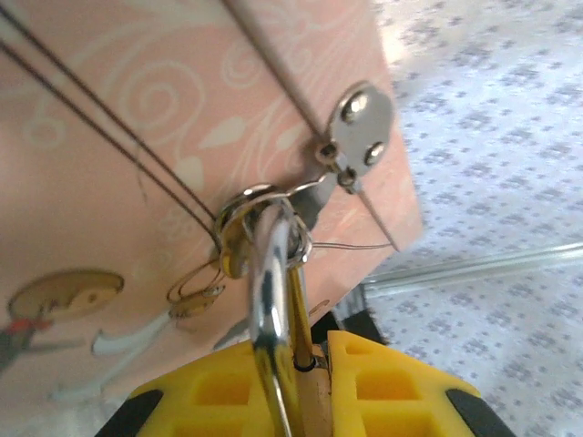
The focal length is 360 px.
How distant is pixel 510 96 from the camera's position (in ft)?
1.830

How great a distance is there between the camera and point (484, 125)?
0.598 metres

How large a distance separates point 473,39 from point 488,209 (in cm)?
38.0

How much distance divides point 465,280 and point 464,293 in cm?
3.5

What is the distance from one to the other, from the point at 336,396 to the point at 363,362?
13 millimetres

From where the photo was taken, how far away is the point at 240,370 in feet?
0.233

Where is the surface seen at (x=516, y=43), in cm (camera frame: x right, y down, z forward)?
(31.1, -24.8, 49.8)

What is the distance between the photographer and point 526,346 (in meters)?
0.753

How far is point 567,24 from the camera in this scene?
477mm

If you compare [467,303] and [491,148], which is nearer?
[491,148]

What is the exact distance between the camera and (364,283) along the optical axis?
96.3cm

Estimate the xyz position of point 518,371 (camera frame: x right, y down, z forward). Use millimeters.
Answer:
(460, 316, 730)

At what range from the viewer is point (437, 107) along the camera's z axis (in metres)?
0.577

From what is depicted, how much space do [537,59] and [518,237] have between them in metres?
0.440

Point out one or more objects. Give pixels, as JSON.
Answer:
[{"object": "pink box", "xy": [100, 196]}, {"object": "silvery shackle", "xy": [270, 274]}]

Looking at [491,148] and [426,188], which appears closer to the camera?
[491,148]

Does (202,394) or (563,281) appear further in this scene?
(563,281)

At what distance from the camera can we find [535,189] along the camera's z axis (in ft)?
2.305
